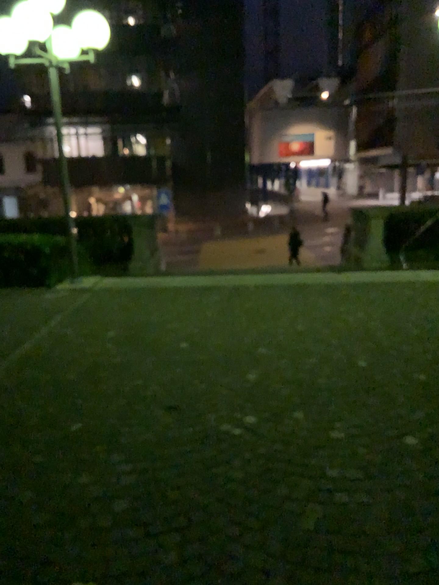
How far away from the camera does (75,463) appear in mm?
2758

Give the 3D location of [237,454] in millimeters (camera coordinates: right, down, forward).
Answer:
(108, 947, 2785)

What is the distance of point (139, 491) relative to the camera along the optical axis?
8.19ft

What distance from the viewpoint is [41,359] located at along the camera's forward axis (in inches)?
174

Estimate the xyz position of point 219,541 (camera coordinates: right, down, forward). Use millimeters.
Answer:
(4, 1094, 2123)

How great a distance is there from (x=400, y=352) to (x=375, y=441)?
5.35ft

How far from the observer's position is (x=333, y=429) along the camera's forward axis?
3041 millimetres

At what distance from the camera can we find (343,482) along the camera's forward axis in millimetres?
2514

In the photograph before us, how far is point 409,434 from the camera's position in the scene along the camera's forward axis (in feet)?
9.72

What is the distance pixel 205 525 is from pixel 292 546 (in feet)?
1.30

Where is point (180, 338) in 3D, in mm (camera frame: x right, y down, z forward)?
(-377, 519, 4941)

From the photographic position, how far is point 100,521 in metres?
2.29

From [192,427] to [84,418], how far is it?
739 millimetres

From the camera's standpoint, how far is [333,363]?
13.6 feet

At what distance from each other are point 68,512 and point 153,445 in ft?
2.16

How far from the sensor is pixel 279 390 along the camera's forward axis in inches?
144

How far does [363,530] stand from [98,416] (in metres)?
1.85
